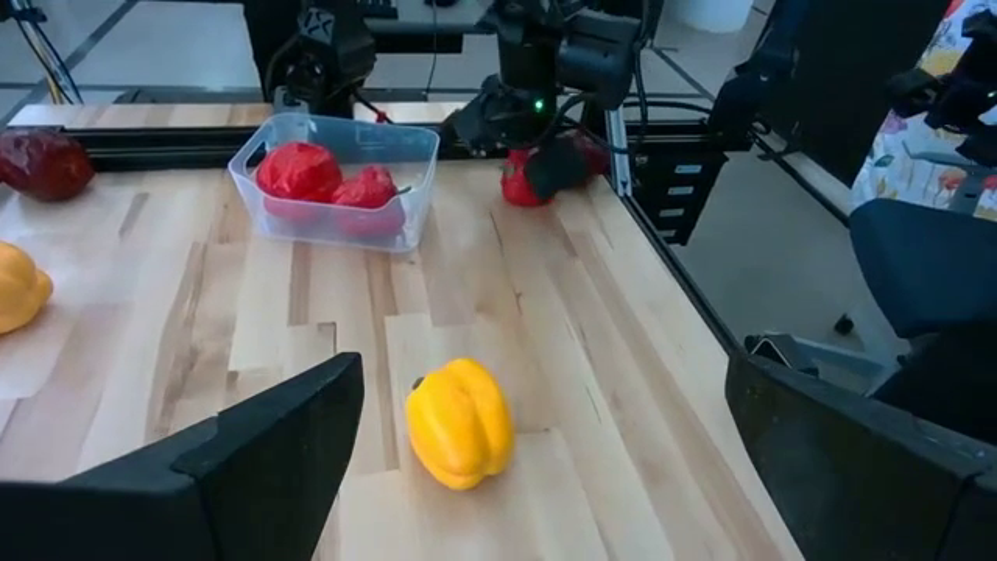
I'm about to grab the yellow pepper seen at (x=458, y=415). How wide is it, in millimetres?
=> 71 mm
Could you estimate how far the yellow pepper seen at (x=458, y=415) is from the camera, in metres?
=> 0.335 m
